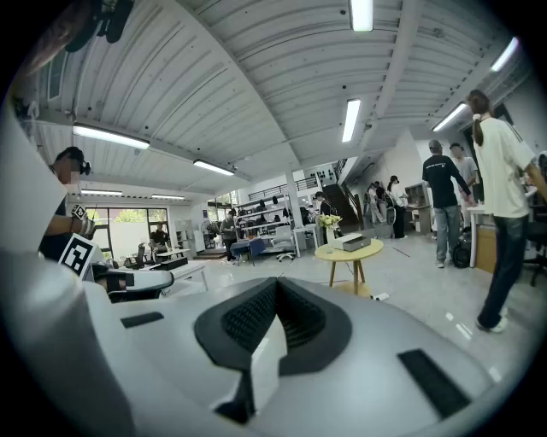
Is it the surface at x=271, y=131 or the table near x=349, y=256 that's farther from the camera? the surface at x=271, y=131
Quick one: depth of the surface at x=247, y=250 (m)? 3.44 m
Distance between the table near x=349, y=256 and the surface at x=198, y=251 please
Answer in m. 6.41 m
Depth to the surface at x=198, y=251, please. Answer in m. 5.40 m
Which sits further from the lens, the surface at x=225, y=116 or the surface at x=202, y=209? the surface at x=202, y=209
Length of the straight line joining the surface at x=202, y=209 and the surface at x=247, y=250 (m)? 4.13 m
